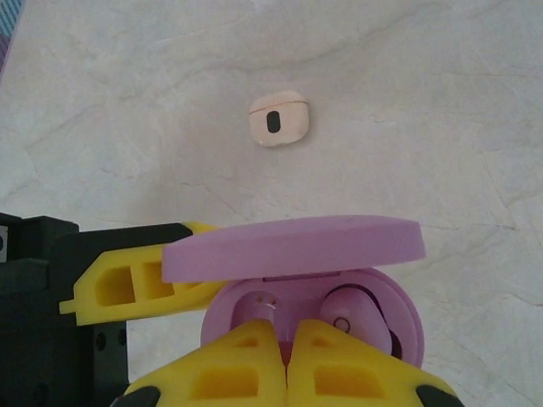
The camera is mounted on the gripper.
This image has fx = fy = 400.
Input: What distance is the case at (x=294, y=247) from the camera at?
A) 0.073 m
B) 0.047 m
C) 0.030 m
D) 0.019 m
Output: A
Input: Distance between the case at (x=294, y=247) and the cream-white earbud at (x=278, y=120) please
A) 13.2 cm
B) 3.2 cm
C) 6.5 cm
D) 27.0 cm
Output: D
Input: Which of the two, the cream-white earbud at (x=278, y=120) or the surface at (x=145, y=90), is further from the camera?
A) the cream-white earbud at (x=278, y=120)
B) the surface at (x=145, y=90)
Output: B
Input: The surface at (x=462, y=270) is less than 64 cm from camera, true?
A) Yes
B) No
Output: A
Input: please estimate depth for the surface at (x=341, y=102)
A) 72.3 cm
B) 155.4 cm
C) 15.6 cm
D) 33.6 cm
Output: D
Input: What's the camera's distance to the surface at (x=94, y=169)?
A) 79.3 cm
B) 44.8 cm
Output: B
